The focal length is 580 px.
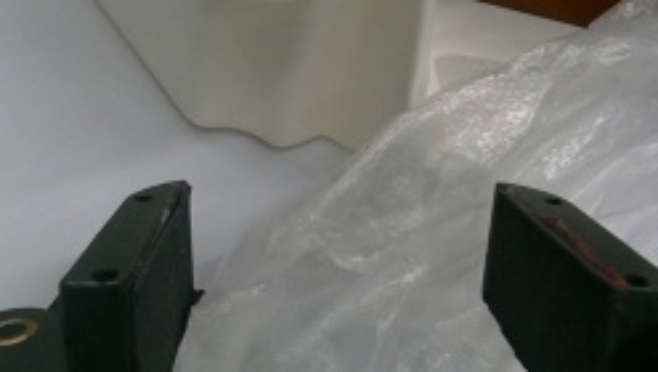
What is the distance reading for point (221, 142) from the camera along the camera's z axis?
145 mm

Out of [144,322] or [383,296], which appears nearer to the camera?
[144,322]

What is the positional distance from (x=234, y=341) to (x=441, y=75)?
0.383ft

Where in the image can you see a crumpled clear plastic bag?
(462, 314)

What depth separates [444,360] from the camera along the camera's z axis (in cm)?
10.1

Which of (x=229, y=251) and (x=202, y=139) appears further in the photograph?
(x=202, y=139)

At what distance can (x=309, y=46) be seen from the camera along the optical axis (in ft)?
0.381

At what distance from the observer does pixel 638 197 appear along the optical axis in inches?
6.25

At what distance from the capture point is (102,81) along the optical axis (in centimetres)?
14.7

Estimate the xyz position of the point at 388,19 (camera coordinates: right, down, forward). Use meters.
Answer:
(0.011, -0.031, 0.111)

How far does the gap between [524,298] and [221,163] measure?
0.080 m

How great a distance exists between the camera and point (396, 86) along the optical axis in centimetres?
12.3

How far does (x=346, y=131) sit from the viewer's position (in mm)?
142

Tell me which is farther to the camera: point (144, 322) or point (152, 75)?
point (152, 75)

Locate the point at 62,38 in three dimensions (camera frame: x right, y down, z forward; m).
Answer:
(-0.073, -0.041, 0.153)

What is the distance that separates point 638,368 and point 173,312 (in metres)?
0.060

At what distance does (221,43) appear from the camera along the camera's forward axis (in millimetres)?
121

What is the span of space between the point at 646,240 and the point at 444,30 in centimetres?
9.2
